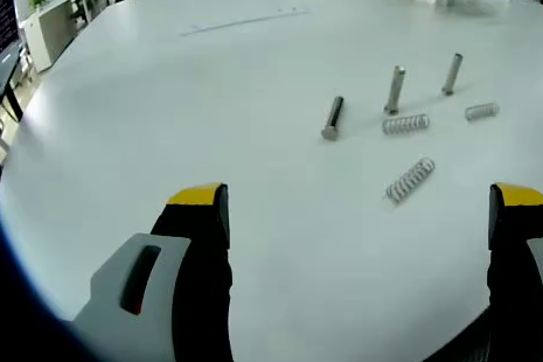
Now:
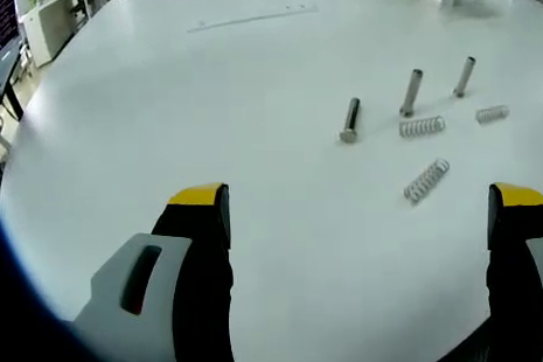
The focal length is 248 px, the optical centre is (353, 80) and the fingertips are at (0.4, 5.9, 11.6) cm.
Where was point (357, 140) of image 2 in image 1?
[340, 138]
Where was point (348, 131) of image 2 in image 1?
[330, 128]
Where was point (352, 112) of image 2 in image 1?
[335, 110]
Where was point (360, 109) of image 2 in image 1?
[343, 107]
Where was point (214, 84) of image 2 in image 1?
[205, 85]
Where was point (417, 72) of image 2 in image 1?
[399, 70]
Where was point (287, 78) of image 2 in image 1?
[275, 78]
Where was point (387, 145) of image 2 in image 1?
[370, 143]
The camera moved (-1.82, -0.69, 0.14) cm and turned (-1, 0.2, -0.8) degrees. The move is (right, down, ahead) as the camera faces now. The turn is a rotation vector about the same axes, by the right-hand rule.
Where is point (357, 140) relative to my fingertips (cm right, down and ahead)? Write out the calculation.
Same point in image 1: (340, 138)
Lens distortion: small
Corrected for the turn = (340, 138) rotated by (1, -0.2, 0.8) degrees = (338, 133)
Disparity in x = 338 - 357 = -19 px
Pixels from centre = 338 - 353 = -15 px
Depth = (focal length × move right - pixels from centre × move ahead) / disparity = (248 × (-1.82) - (-15) × 0.14) / (-19) = (-451.36 - (-2.1)) / (-19) = -449.26 / (-19) = 23.6 cm
Right of the camera = (x - centre x) × depth / focal length = (357 - 353) × 23.6 / 248 = 0.4 cm
Down from the camera = (y - centre y) × depth / focal length = (140 - 80) × 23.6 / 248 = 5.7 cm
Offset = (right, down, depth) - fingertips = (0.4, 5.7, 23.6) - (0.4, 5.9, 11.6) = (0.0, -0.2, 12.0) cm
Is that point where the fingertips would close? no
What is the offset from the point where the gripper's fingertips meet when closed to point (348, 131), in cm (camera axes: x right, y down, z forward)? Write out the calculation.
Same point in image 1: (330, 128)
Lens distortion: small
Corrected for the turn = (330, 128) rotated by (1, -0.2, 0.8) degrees = (329, 123)
Disparity in x = 329 - 348 = -19 px
Pixels from centre = 329 - 353 = -24 px
Depth = (focal length × move right - pixels from centre × move ahead) / disparity = (248 × (-1.82) - (-24) × 0.14) / (-19) = (-451.36 - (-3.36)) / (-19) = -448 / (-19) = 23.6 cm
Right of the camera = (x - centre x) × depth / focal length = (348 - 353) × 23.6 / 248 = -0.5 cm
Down from the camera = (y - centre y) × depth / focal length = (131 - 80) × 23.6 / 248 = 4.9 cm
Offset = (right, down, depth) - fingertips = (-0.5, 4.9, 23.6) - (0.4, 5.9, 11.6) = (-0.9, -1.0, 12.0) cm
Is that point where the fingertips would close? no
